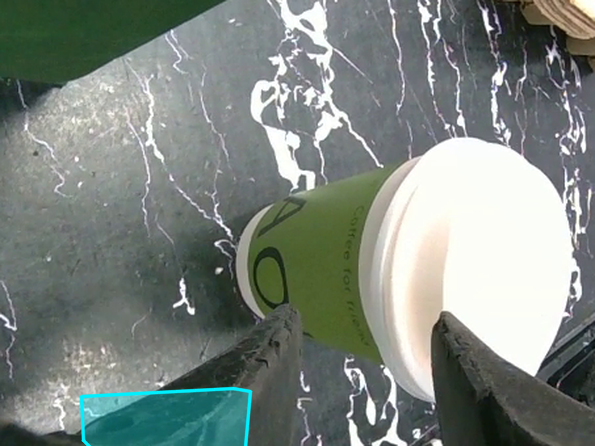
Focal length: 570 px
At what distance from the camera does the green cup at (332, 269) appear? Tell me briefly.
Somewhere near 19.1 cm.

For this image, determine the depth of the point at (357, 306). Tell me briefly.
It's roughly 17.9 cm from the lens.

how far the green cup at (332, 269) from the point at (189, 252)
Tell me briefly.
Around 8.1 cm, point to point.

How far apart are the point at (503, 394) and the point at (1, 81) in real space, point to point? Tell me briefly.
About 19.8 cm apart.

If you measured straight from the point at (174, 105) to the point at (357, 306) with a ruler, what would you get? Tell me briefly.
12.3 cm or so.

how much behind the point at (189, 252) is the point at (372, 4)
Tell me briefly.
by 6.9 cm

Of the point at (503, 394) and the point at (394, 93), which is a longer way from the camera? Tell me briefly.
Probably the point at (394, 93).

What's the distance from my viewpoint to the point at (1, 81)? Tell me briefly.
The depth is 21.1 cm.

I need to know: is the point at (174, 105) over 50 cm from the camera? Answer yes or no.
No.

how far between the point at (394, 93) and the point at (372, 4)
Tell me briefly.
Somewhere around 5.0 cm.

